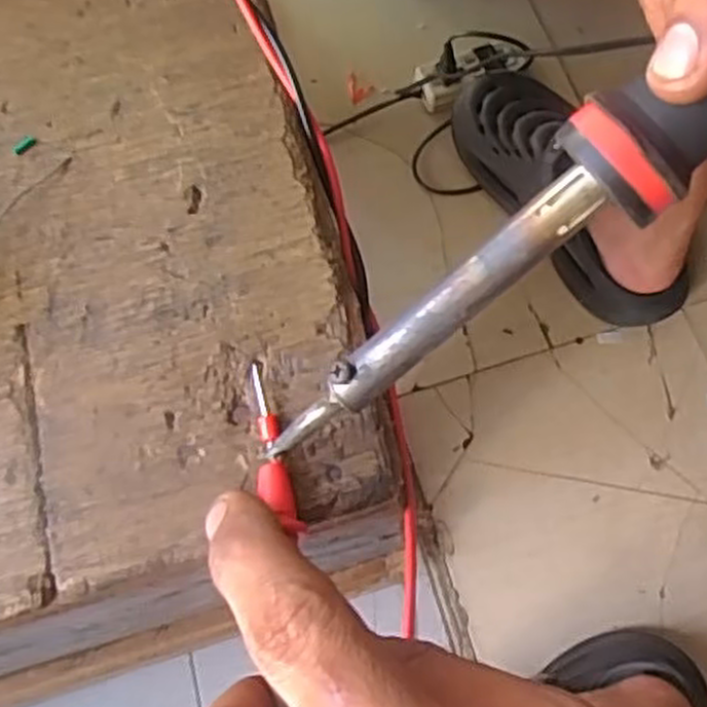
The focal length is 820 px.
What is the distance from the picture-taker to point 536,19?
841 mm

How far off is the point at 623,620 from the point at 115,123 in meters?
0.577

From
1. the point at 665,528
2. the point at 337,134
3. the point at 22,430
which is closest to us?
the point at 22,430

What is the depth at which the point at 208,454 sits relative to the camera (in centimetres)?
22.1

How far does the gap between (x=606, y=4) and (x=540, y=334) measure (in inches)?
15.45

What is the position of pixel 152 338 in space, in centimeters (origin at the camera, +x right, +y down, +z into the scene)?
(-5.6, -0.5, 23.1)

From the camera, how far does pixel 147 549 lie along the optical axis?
0.214 metres

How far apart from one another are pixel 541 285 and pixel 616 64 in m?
0.271

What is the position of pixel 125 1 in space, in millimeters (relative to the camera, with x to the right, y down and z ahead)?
(-78, -121, 268)

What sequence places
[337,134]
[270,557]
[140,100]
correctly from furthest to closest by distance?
[337,134] > [140,100] > [270,557]

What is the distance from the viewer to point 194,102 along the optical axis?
254 millimetres

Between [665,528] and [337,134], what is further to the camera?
[337,134]

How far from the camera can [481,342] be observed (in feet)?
2.428

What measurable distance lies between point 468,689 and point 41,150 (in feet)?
0.638

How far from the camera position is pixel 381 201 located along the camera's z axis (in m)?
0.790

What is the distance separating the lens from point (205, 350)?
0.229 metres

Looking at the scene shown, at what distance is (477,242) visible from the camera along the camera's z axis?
779 millimetres

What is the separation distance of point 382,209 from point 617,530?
35.5 cm

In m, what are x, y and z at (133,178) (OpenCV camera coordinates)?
(-0.067, -0.054, 0.247)

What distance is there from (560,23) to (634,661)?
617 mm

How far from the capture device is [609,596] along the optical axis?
2.214 feet

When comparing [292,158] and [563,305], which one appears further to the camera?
[563,305]
